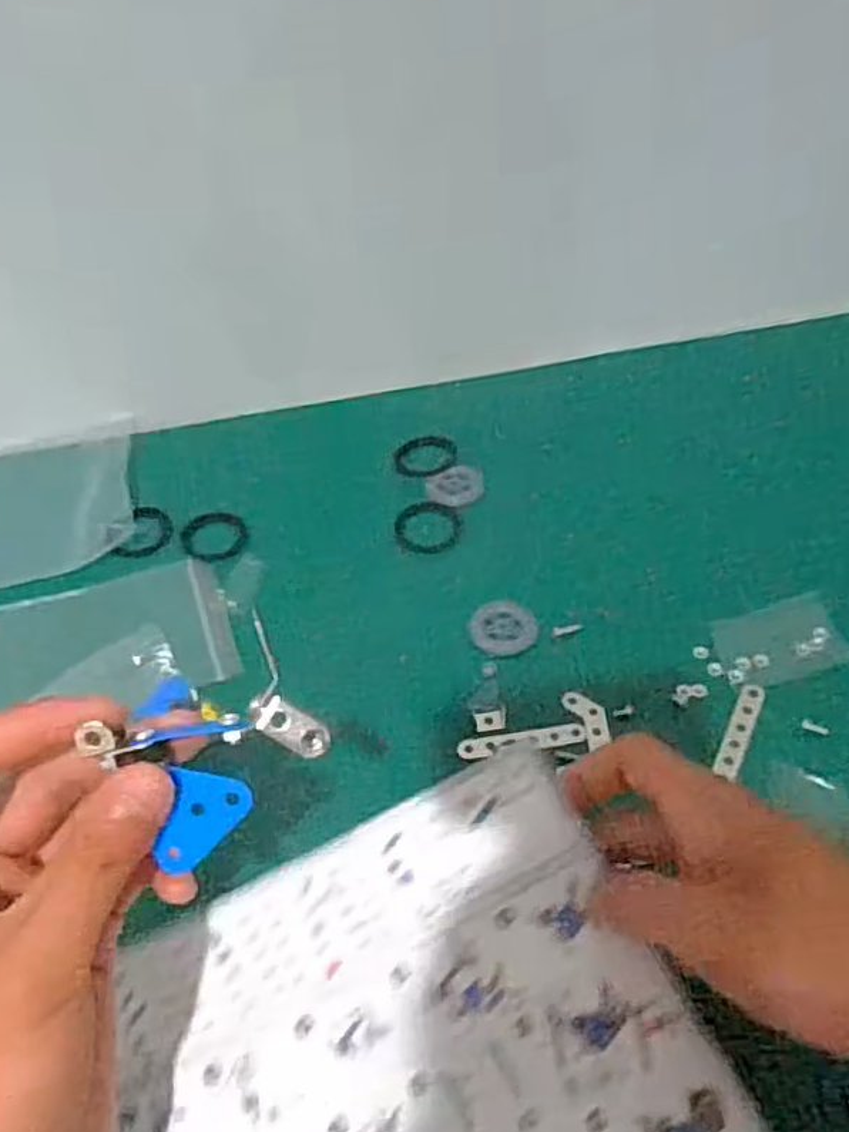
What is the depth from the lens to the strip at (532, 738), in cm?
41.6
